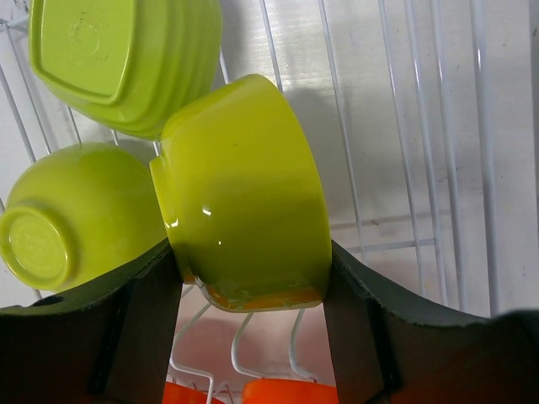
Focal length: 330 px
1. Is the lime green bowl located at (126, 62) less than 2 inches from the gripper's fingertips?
No.
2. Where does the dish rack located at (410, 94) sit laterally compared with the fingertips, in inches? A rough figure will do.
3 inches to the right.
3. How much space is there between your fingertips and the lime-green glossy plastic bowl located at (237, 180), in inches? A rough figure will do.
2 inches.
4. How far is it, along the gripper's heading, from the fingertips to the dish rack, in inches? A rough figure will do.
4 inches.
